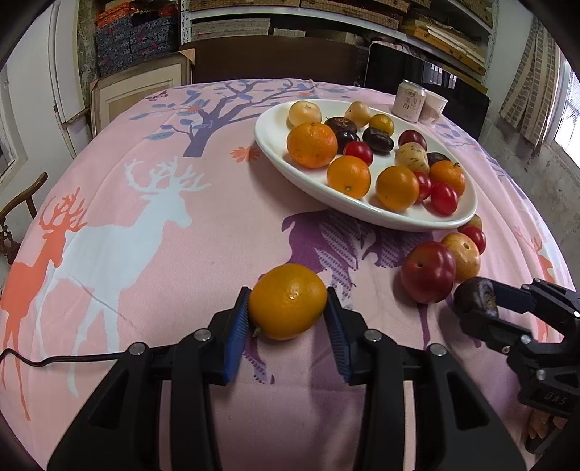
1. The small orange @ (288, 302) closer than 120 mm to the lens?
a: Yes b: No
a
2. How big is the depth gap between the paper cup @ (433, 107) and the point at (271, 411)?
a: 165 mm b: 274 mm c: 453 mm
b
3. What's the z-distance of the drink can @ (409, 99) from the camera?
a: 355 mm b: 49 mm c: 183 mm d: 95 mm
a
4. Estimate the camera's range to the point at (303, 114).
a: 236 mm b: 57 mm c: 116 mm d: 478 mm
a
5. Checking: how far is the white oval plate @ (362, 214) from my camera right now?
a: 235 mm b: 141 mm
b
6. What distance is there between the white oval plate @ (362, 214) and the paper cup @ (433, 107)?
a: 982 mm b: 462 mm
b
